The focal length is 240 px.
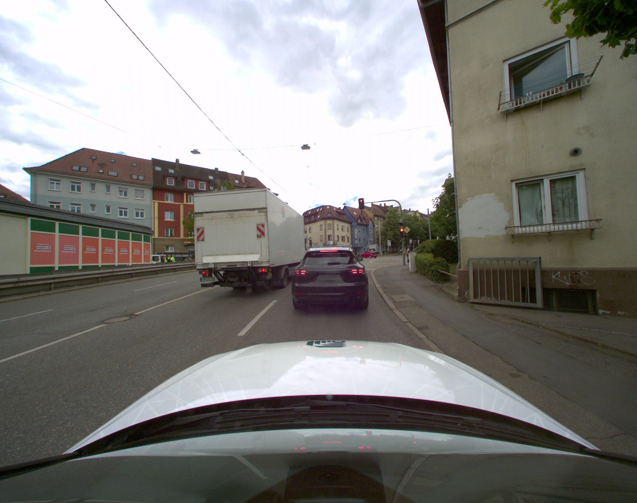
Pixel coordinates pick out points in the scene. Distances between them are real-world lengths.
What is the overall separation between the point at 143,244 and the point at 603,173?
2351 centimetres

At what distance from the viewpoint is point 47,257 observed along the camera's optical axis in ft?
38.1

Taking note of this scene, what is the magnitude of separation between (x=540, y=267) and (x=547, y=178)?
2009 millimetres

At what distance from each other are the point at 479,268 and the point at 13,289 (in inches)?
623

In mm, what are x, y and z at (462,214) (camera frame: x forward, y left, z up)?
(6338, -3701, 929)

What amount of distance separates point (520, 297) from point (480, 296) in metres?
0.77

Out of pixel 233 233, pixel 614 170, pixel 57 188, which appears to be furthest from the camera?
pixel 57 188

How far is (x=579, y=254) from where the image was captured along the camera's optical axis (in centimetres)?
509

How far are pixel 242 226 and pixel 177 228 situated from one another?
1781 inches

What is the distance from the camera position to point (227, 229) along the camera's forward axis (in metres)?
7.54

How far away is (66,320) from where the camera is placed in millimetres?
5644

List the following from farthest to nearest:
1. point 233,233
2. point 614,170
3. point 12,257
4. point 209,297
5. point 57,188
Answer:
point 57,188 → point 12,257 → point 209,297 → point 233,233 → point 614,170

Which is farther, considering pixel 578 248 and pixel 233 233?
pixel 233 233

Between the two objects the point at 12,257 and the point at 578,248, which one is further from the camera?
the point at 12,257

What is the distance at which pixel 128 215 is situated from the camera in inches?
1602

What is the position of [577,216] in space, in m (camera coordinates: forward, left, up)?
(5.16, -5.50, 0.73)

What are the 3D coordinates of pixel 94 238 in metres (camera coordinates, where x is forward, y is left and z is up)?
(14.07, 13.49, 0.67)

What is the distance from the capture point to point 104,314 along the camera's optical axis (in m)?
6.21

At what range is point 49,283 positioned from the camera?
32.6 ft

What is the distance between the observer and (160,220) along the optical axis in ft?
143

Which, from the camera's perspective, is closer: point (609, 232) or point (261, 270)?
point (609, 232)

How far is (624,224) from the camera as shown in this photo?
474 cm

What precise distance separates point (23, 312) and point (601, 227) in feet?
47.9
